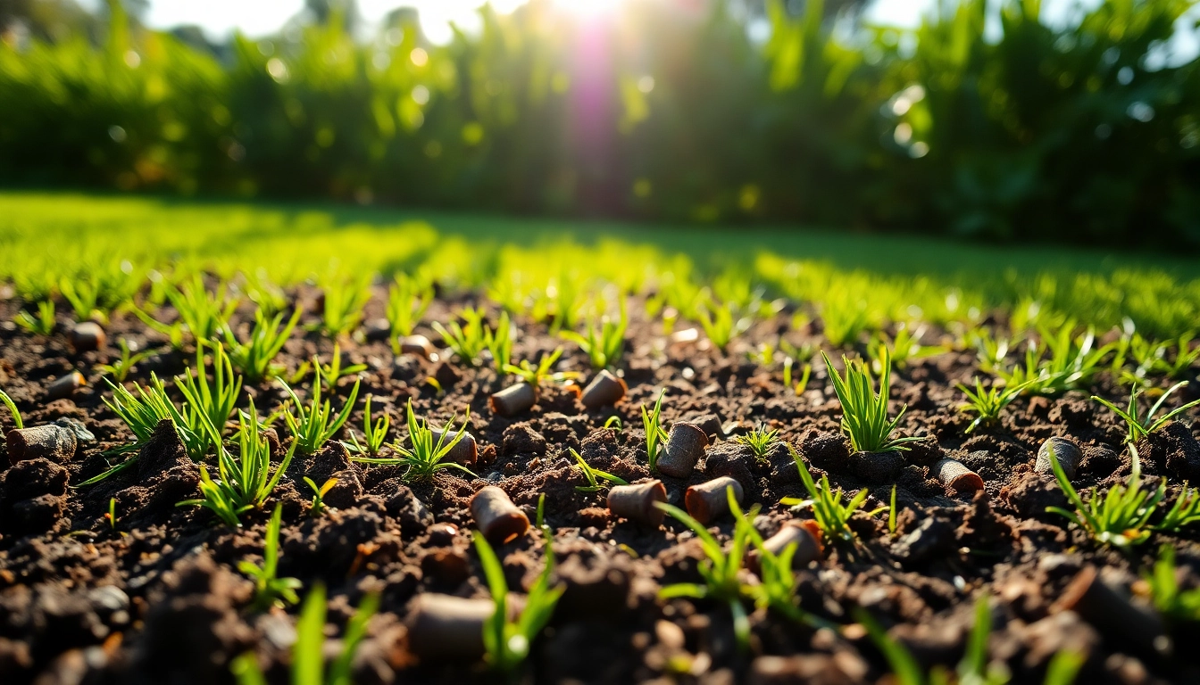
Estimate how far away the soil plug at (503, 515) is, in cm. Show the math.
Edges: (484, 486), (521, 534)
Physical size ≈ 2.5 cm
Size in pixels = √((521 - 484)² + (534 - 486)²) = 61 px
Focal length ≈ 800 px
Depth = focal length · physical size / size in pixels = 800 · 2.5 / 61 = 32.8 cm
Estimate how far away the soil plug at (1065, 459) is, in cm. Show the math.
Edges: (1038, 452), (1080, 462)
Physical size ≈ 2.1 cm
Size in pixels = √((1080 - 1038)² + (462 - 452)²) = 43 px
Depth = focal length · physical size / size in pixels = 800 · 2.1 / 43 = 39.1 cm
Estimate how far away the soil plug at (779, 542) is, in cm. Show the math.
Edges: (745, 557), (823, 550)
Physical size ≈ 3.0 cm
Size in pixels = √((823 - 745)² + (557 - 550)²) = 78 px
Depth = focal length · physical size / size in pixels = 800 · 3.0 / 78 = 30.8 cm
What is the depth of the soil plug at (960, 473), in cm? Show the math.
Edges: (938, 460), (980, 489)
Physical size ≈ 2.4 cm
Size in pixels = √((980 - 938)² + (489 - 460)²) = 51 px
Depth = focal length · physical size / size in pixels = 800 · 2.4 / 51 = 37.6 cm
